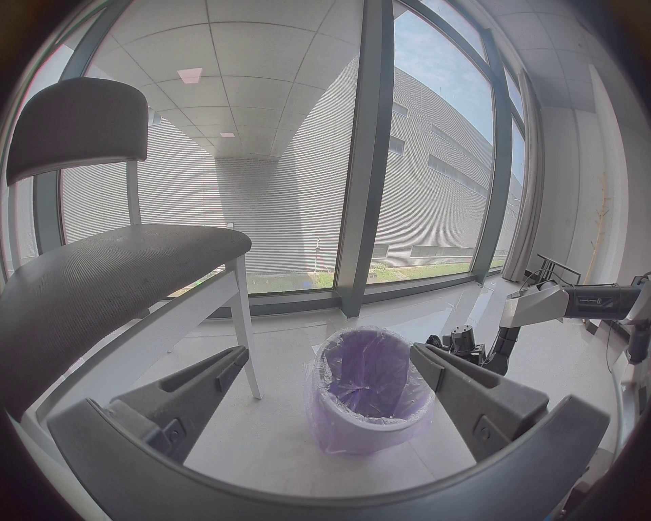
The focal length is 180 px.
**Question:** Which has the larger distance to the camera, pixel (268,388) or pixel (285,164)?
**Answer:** Pixel (285,164).

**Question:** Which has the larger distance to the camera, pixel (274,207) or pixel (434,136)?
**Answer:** Pixel (434,136).

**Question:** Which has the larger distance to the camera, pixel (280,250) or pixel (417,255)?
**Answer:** Pixel (417,255).

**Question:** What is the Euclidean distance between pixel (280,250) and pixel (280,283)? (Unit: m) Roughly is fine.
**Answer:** 0.16 metres.

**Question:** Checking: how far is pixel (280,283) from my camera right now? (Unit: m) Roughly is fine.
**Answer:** 0.79 metres.

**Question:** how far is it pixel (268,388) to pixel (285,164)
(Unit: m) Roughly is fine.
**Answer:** 0.76 metres.

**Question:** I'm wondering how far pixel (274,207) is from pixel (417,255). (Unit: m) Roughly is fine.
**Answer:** 0.90 metres.

